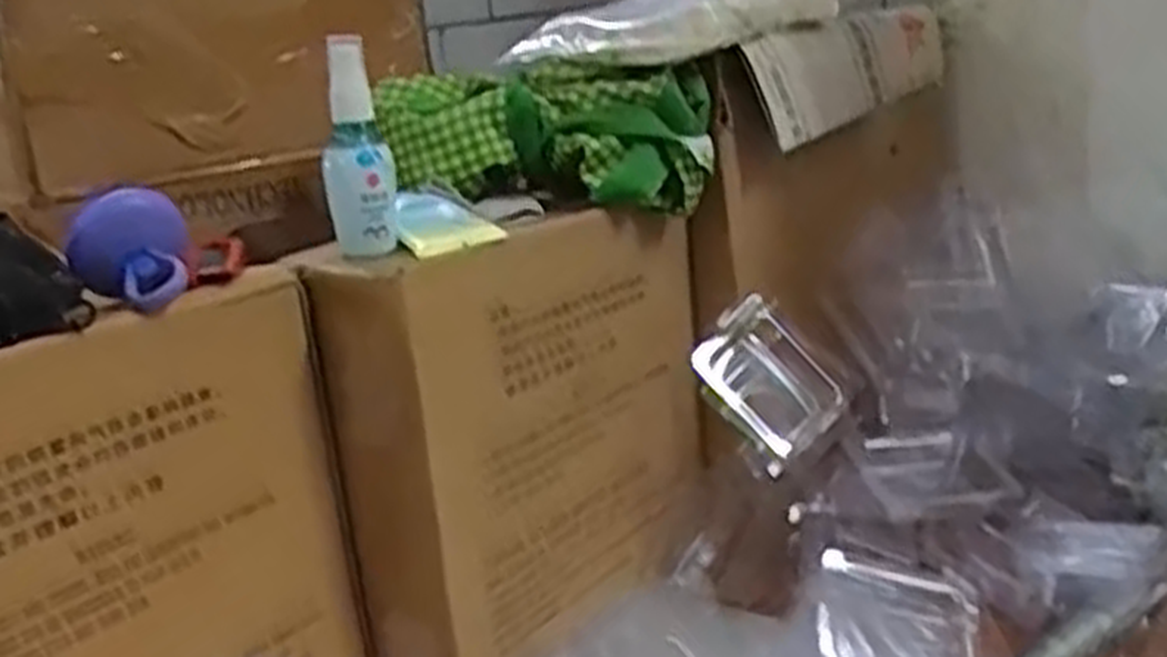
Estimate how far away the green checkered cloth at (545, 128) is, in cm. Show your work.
Endpoints: (382, 134), (709, 138)
Actual size ~ 21.6 cm
Size in the image = sqrt((709 - 382)**2 + (138 - 134)**2) = 327 px
Focal length ~ 1170 px
Depth = focal length * actual size / size in the image = 1170 * 21.6 / 327 = 77.3 cm
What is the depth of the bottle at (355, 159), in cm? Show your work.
Endpoints: (335, 34), (372, 258)
Actual size ~ 13.0 cm
Size in the image = sqrt((372 - 335)**2 + (258 - 34)**2) = 227 px
Depth = focal length * actual size / size in the image = 1170 * 13.0 / 227 = 67.0 cm
